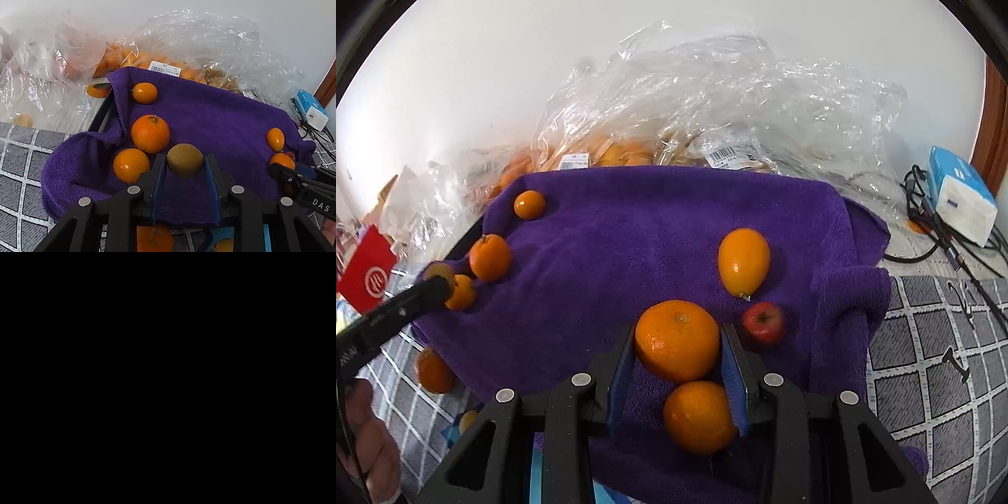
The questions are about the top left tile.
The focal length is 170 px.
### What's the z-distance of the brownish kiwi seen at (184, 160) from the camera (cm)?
It's 11.2 centimeters away.

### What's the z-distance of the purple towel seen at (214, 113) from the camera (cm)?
It's 27.3 centimeters away.

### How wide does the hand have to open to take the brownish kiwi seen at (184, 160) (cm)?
Roughly 2.5 centimeters.

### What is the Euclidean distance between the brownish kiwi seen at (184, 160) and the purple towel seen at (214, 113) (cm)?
Best guess: 17.2 centimeters.

